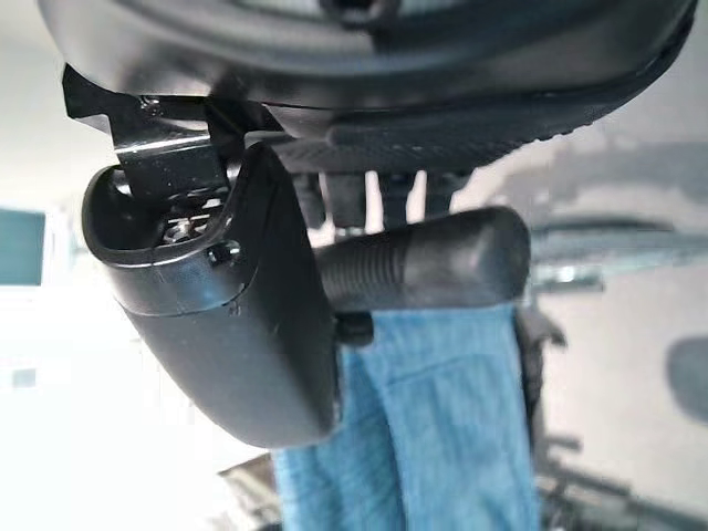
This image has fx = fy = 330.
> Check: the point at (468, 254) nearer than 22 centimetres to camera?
Yes
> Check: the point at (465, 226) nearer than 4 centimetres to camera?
No
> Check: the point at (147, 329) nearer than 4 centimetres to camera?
No
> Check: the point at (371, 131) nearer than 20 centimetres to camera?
Yes
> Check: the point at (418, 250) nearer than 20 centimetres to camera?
Yes
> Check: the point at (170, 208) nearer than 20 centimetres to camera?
Yes
